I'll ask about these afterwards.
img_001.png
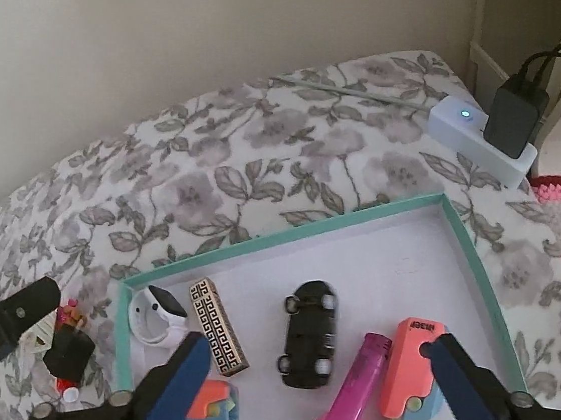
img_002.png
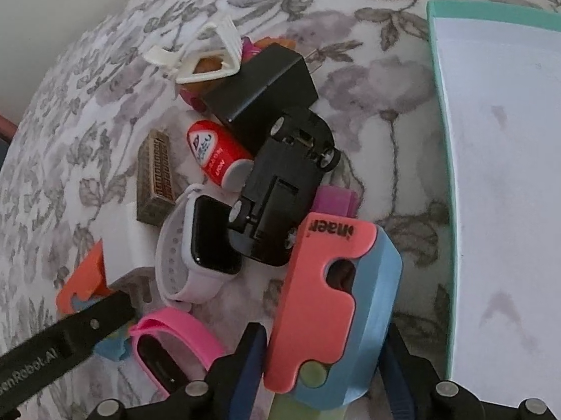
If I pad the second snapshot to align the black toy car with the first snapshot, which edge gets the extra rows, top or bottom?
top

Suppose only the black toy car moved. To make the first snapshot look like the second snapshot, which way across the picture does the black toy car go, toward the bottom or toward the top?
toward the top

